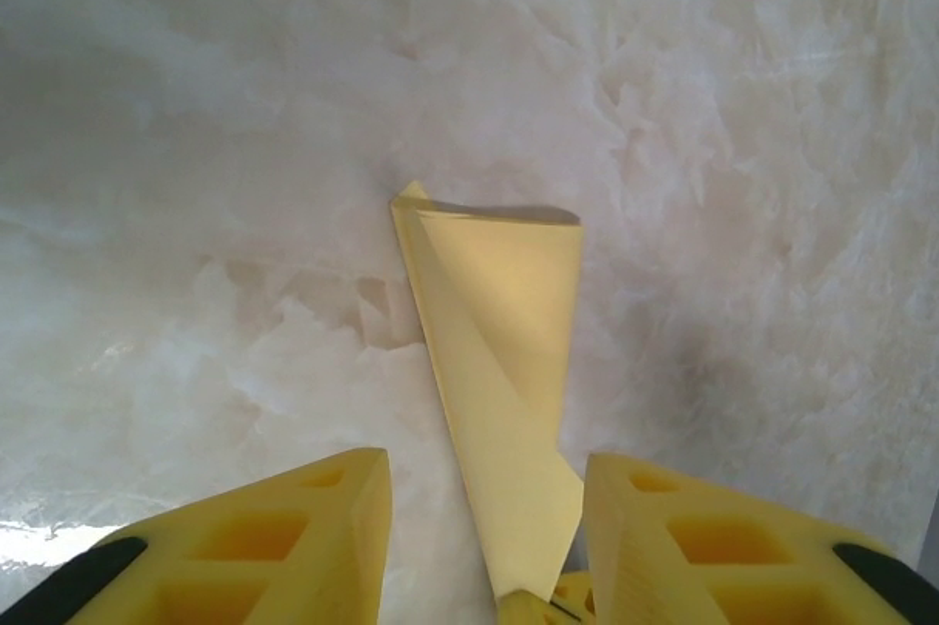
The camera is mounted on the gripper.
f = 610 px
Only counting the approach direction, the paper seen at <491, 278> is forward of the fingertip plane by 10.5 cm.
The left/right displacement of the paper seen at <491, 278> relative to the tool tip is 0.1 cm right.
